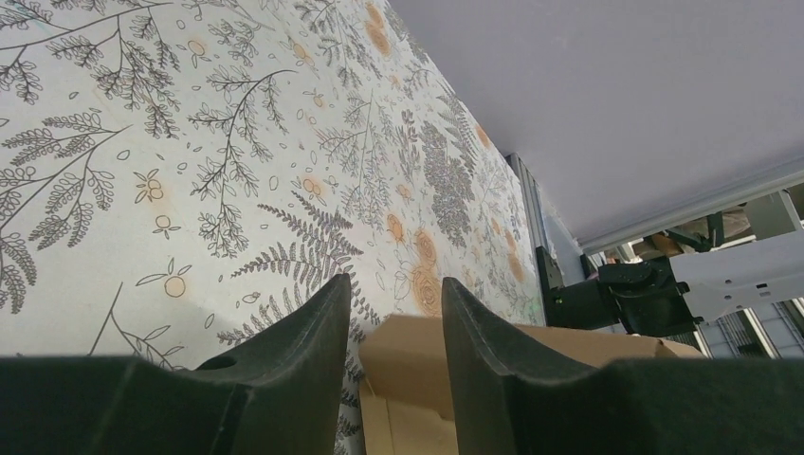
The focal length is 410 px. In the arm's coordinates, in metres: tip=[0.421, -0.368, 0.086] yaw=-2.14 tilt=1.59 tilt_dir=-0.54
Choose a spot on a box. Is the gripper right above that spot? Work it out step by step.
Box: pixel (406, 400)
Spot straight below the gripper: (274, 344)
Gap right in the image ≈ 0.063 m
Gap up in the image ≈ -0.014 m
Image right, in the arm's axes = (cos(yaw), sin(yaw)) = (cos(-2.14), sin(-2.14)) = (-0.539, -0.842)
Image up, in the arm's axes = (-sin(yaw), cos(yaw)) = (0.842, -0.539)
Move = gap right × image right + gap up × image up = 0.063 × (-0.539, -0.842) + (-0.014) × (0.842, -0.539) = (-0.046, -0.045) m
New position = tip + move = (0.421, -0.368) + (-0.046, -0.045) = (0.375, -0.413) m
Length of the move = √((-0.046)² + (-0.045)²) = 0.064 m
Lined up (within 0.02 m)? 0.064 ≥ 0.02, so no
